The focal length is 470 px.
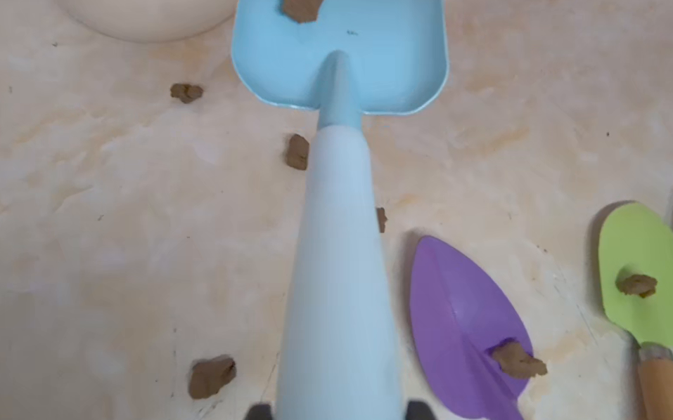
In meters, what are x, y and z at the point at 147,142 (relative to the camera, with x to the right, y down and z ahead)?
(-0.136, -0.047, 0.339)

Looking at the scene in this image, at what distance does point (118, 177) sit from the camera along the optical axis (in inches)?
12.83

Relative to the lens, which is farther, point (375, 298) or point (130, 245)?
point (130, 245)

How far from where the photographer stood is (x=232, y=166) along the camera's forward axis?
1.112ft

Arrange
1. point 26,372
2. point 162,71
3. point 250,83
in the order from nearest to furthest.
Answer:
point 250,83
point 26,372
point 162,71

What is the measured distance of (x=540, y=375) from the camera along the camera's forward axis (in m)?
0.297

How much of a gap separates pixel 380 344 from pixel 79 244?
0.273m

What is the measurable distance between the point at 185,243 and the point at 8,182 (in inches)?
4.98

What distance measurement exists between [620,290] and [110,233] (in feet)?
1.112

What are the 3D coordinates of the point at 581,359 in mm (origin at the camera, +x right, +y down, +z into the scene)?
(155, 87, 313)

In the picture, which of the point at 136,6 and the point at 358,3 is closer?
the point at 358,3

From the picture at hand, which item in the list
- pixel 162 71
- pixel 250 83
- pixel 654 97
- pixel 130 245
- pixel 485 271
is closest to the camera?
pixel 250 83

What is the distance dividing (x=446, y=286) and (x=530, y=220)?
0.088 m

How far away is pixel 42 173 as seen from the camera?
32.0 centimetres

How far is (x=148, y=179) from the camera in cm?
32.8

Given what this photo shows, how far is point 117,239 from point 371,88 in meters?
0.217

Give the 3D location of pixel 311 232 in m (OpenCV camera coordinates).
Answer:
(-0.006, 0.005, 0.115)

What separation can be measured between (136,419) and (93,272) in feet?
0.285

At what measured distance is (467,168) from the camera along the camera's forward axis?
1.182 ft

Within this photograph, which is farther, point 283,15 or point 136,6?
point 136,6

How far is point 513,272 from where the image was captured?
0.332 metres

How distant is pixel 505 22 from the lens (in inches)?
16.88

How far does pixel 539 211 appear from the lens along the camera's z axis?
35.2 cm
